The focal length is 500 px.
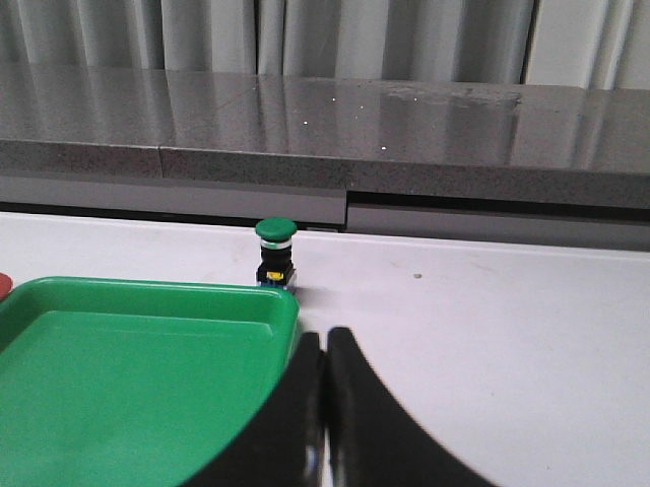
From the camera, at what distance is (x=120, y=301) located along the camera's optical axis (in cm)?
45.1

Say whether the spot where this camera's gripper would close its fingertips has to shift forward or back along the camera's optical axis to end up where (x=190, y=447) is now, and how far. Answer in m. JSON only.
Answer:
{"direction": "forward", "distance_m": 0.208}

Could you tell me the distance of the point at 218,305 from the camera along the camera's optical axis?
0.446 metres

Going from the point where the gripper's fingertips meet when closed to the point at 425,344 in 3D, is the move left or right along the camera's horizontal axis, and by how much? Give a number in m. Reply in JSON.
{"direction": "right", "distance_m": 0.085}

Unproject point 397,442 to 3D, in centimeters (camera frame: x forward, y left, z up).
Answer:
(7.0, -1.1, -2.9)

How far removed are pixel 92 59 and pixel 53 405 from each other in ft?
3.066

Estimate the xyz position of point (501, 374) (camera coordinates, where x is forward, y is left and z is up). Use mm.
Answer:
(394, -141, -112)

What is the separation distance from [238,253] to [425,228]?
22.8 centimetres

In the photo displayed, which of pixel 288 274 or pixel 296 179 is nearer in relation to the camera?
pixel 288 274

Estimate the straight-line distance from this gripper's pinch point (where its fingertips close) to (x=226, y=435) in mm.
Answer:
250

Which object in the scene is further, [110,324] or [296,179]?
[296,179]

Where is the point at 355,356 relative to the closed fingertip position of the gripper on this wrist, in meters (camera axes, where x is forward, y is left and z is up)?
(-0.018, -0.004, 0.007)

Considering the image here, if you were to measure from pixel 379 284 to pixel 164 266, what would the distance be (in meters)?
0.230

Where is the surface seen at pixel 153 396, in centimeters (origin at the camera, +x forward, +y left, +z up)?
(36.5, 12.2, -11.9)

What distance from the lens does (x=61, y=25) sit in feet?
3.509

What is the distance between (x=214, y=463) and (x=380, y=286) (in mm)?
447

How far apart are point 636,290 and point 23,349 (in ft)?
1.867

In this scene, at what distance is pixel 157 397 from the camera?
36.4cm

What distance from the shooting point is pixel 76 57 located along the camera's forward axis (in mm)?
1107

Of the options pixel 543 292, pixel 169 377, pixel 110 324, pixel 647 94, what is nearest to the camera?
pixel 169 377

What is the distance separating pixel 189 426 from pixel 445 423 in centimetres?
17.5

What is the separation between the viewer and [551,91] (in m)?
1.005

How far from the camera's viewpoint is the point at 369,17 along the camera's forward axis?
1064 mm

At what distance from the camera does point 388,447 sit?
0.226ft

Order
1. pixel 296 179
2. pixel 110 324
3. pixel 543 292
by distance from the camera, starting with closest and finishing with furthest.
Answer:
pixel 110 324, pixel 543 292, pixel 296 179

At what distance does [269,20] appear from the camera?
3.410 feet
